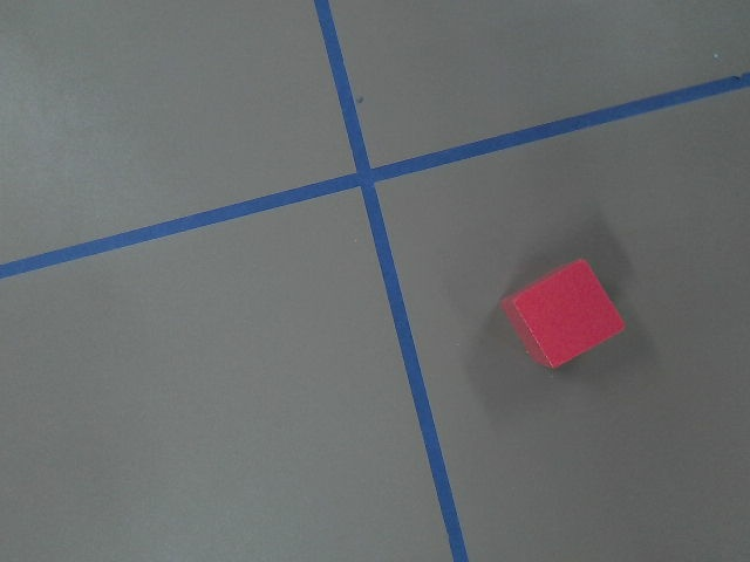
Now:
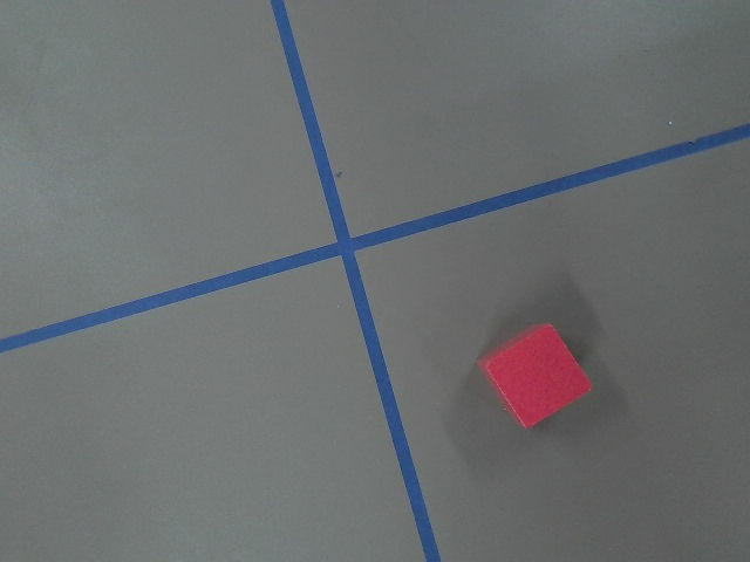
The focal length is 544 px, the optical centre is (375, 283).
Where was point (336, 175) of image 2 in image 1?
[357, 100]
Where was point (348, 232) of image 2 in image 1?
[368, 162]
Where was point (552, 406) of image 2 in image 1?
[582, 345]
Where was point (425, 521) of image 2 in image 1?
[440, 464]
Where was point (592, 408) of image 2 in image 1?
[618, 353]
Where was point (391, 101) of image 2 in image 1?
[419, 23]
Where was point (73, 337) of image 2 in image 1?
[75, 265]
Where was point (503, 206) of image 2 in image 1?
[534, 139]
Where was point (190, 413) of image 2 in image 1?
[197, 348]
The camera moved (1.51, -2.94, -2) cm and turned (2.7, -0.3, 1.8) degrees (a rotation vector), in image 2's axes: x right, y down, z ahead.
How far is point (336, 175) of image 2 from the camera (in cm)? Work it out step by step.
Match in image 1: (357, 100)
Lens distortion: small
Without the rotation = (357, 100) rotated by (-2.7, 0.3, -1.8) degrees = (355, 129)
Parallax in y = 129 - 175 = -46 px
Pixels from centre = 129 - 283 = -154 px
Depth = (focal length * move down - pixels from centre * move ahead) / parallax = (544 * (-2.94) - (-154) * (-2)) / (-46) = (-1599.36 - 308) / (-46) = -1907.36 / (-46) = 41.5 cm
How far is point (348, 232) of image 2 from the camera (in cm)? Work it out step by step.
Match in image 1: (368, 162)
Lens distortion: small
Without the rotation = (368, 162) rotated by (-2.7, 0.3, -1.8) degrees = (368, 189)
Parallax in y = 189 - 232 = -43 px
Pixels from centre = 189 - 283 = -94 px
Depth = (focal length * move down - pixels from centre * move ahead) / parallax = (544 * (-2.94) - (-94) * (-2)) / (-43) = (-1599.36 - 188) / (-43) = -1787.36 / (-43) = 41.6 cm
